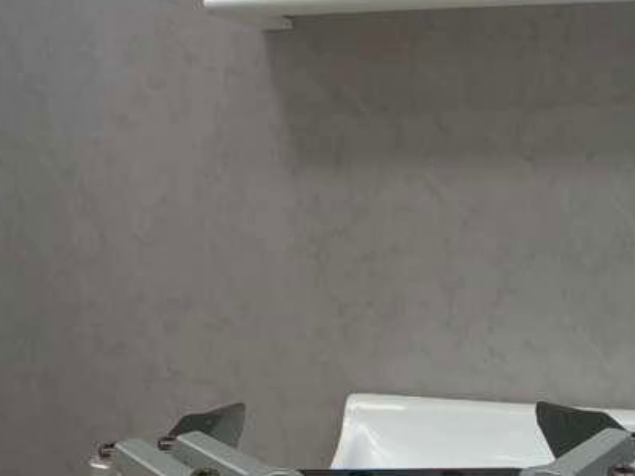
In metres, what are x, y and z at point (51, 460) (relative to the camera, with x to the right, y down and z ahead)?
(-0.325, 0.274, 0.767)

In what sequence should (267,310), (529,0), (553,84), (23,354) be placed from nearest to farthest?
1. (529,0)
2. (553,84)
3. (267,310)
4. (23,354)

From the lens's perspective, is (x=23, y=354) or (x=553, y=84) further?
(x=23, y=354)

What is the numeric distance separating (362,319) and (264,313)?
0.344 feet

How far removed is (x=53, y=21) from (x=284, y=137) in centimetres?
26.0

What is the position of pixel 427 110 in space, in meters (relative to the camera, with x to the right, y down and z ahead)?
(0.102, -0.116, 0.567)

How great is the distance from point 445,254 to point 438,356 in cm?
10.6

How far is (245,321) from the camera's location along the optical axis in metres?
0.66

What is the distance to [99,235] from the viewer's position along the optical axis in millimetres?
682

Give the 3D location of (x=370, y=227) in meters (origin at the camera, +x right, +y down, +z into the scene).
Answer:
(0.053, -0.010, 0.605)

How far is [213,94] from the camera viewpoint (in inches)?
24.24

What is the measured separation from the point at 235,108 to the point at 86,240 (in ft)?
0.74

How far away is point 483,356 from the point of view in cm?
60.4

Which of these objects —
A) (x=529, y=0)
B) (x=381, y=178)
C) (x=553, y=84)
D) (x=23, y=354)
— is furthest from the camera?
(x=23, y=354)

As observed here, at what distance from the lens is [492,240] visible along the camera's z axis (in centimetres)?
57.8

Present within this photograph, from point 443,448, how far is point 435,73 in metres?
0.35

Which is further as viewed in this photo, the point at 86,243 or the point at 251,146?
the point at 86,243

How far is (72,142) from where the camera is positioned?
66.5cm

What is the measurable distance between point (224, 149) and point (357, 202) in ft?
0.47

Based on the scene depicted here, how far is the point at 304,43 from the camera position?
0.58 metres

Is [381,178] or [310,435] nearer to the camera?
[381,178]

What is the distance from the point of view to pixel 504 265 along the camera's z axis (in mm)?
580

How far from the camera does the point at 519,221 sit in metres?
0.57
